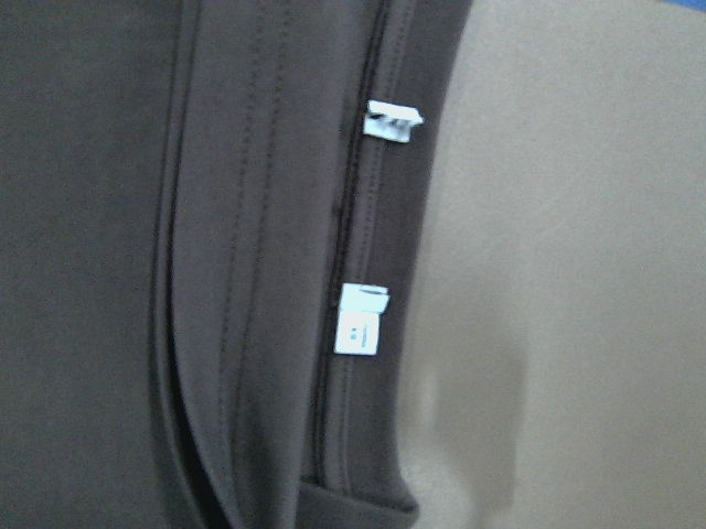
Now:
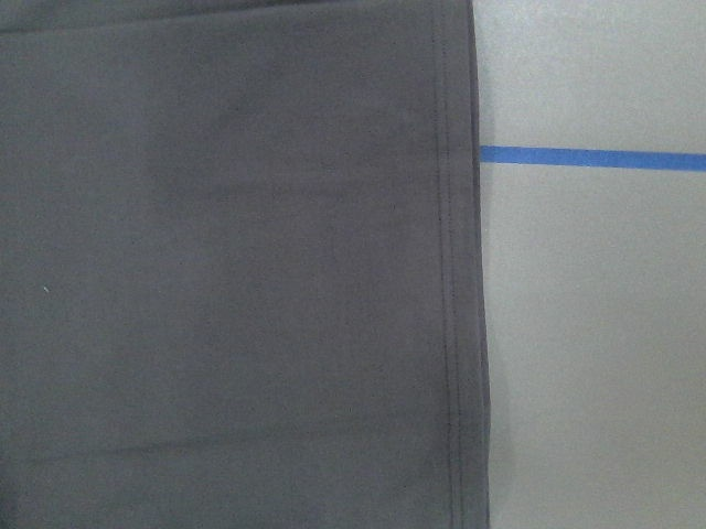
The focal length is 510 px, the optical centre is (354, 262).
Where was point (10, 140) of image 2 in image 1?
out of view
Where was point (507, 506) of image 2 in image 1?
out of view
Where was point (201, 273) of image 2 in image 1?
out of view
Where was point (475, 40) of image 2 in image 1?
out of view
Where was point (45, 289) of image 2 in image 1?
out of view
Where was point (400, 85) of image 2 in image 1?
out of view
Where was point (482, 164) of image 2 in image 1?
out of view
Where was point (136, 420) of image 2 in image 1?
out of view
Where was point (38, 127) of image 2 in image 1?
out of view
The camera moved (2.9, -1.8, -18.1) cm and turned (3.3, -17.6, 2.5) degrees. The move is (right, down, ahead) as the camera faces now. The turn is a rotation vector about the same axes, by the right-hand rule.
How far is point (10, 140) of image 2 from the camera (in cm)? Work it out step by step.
Same point in image 1: out of view, so can't triangulate
Depth ≈ 33.4 cm
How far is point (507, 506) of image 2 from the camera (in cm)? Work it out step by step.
Same point in image 1: out of view, so can't triangulate
Depth ≈ 31.1 cm
